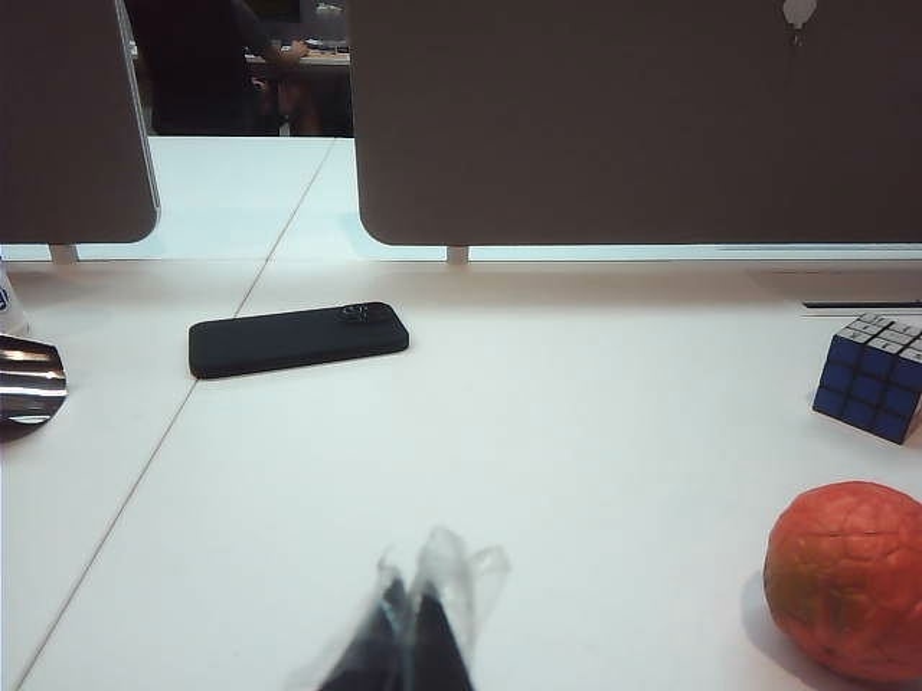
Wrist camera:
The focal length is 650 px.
> Relative to the cube at (872, 375), is steering to the left a move away from or toward it?
Away from.
> If depth keying removed only the more distant of the cube at (872, 375) and the orange-red fruit at (849, 580), would the orange-red fruit at (849, 580) stay in the picture?
Yes.
> If the camera panned right, would the cube at (872, 375)'s distance from the centre of the view grow?
No.
> With one ping from a sonar on the camera, would it pick up the echo off the orange-red fruit at (849, 580) before the one off the cube at (872, 375)?
Yes.
> Seen from the wrist camera, if the orange-red fruit at (849, 580) were carried over to a box held by the gripper, which way would the orange-red fruit at (849, 580) move, right or left?
Left.
